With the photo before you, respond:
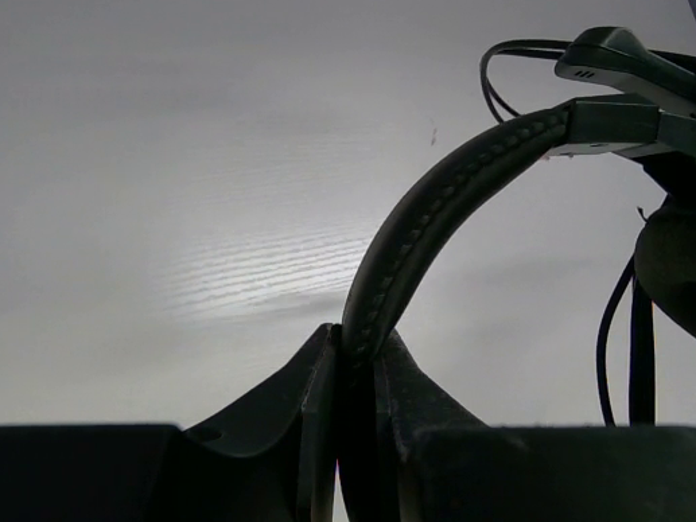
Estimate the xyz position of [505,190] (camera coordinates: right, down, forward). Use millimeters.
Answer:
(150, -67, 495)

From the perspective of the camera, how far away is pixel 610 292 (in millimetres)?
506

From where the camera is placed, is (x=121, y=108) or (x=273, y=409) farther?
(x=121, y=108)

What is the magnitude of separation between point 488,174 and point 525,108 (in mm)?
459

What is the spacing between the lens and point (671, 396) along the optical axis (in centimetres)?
49.9

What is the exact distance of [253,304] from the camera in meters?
0.389

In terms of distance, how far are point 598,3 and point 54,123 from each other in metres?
0.595

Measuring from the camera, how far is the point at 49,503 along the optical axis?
31mm

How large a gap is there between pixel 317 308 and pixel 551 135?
0.980 feet

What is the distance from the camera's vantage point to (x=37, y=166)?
1.204ft

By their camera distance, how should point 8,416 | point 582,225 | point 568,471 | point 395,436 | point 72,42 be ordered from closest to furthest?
point 568,471 → point 395,436 → point 8,416 → point 72,42 → point 582,225

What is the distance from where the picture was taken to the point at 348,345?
11.7 centimetres

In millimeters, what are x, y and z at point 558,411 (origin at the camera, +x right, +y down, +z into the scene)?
(186, 133, 452)

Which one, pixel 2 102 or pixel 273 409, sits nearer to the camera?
pixel 273 409

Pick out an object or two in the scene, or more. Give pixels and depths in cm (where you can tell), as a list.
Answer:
- stitched headband (444, 203): 11.8 cm
- cable (602, 339)

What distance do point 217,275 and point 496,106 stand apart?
12.56 inches

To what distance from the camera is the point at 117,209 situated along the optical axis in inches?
14.82

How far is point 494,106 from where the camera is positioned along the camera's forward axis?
0.514 m
